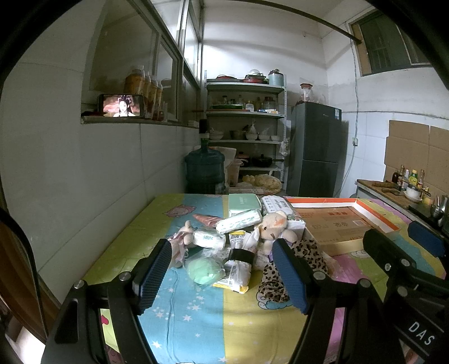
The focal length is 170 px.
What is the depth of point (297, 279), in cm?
7.1
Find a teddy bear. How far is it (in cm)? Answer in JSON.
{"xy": [274, 225], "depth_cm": 27.2}
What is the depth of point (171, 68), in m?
0.912
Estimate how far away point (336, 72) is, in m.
1.641
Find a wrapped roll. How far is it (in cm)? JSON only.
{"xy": [238, 221], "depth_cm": 28.8}
